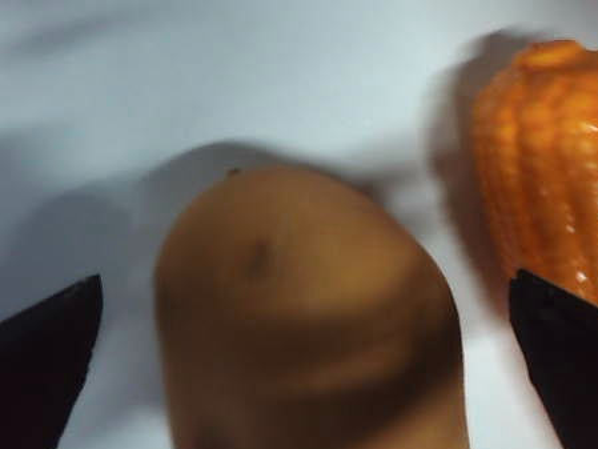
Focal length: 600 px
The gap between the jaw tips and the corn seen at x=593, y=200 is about 0.072m.
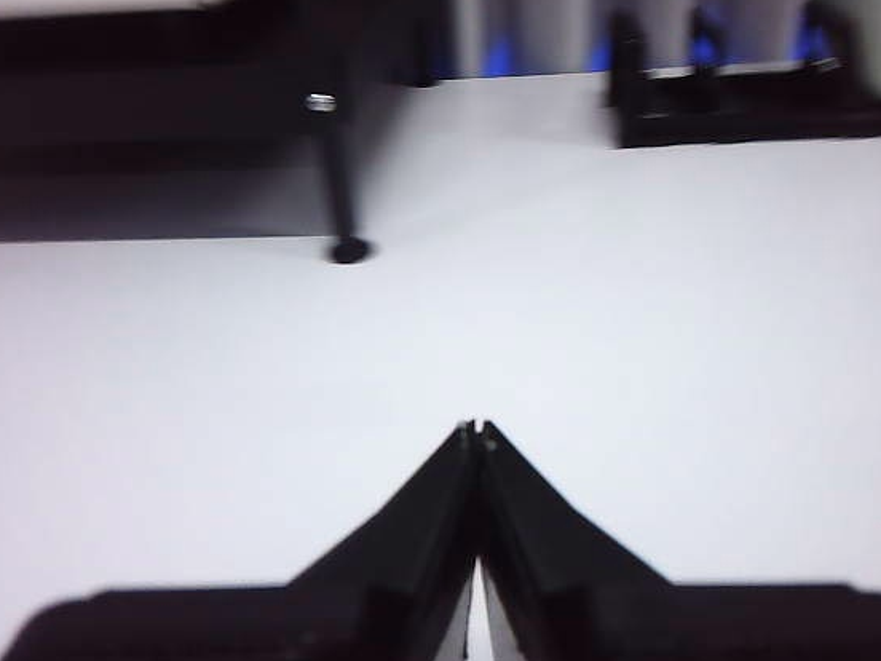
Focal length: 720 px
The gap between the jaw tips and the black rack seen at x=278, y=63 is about 0.295m.
